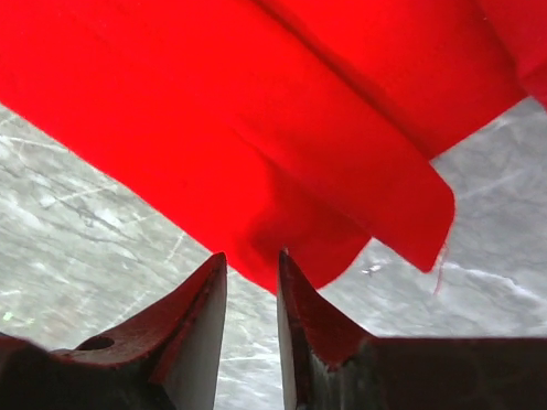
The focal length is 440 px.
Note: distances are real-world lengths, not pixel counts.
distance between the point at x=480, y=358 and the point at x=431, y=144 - 11.2 centimeters
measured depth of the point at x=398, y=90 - 12.6 centimeters
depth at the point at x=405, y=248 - 13.1 centimeters
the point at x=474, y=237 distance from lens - 16.8 centimeters
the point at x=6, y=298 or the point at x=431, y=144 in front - The point at x=431, y=144
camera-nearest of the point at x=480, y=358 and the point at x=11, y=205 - The point at x=480, y=358
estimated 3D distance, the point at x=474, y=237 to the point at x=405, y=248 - 5.3 centimeters
